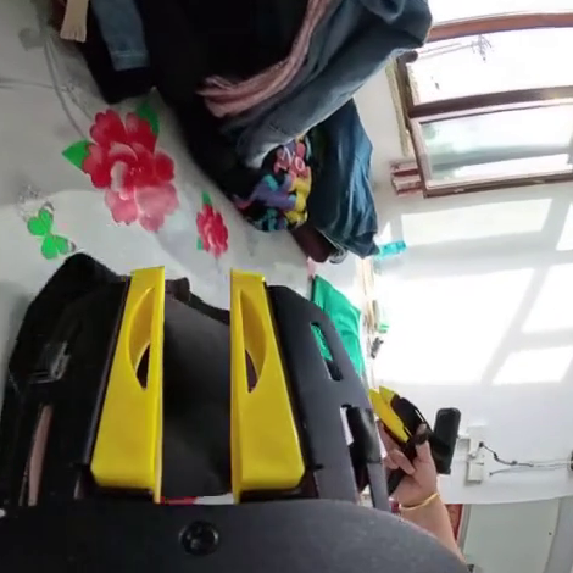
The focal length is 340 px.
> I'd like the distance from the camera to the spot at pixel (444, 105). Round it.
2.2 m
> I'd like the distance from the camera to the spot at pixel (426, 311). Round it.
2.3 m
> I'd like the distance from the camera to the spot at pixel (71, 146). Round it.
0.3 m
> I'd like the distance from the camera to the spot at pixel (383, 173). Round it.
2.5 m
> I'd like the distance from the camera to the spot at pixel (374, 333). Round it.
2.3 m
> I'd like the distance from the camera to the spot at pixel (185, 81). Round it.
0.4 m
> quick q: the spot at pixel (134, 17) under 0.1 m from the cam? Return a boolean.
False
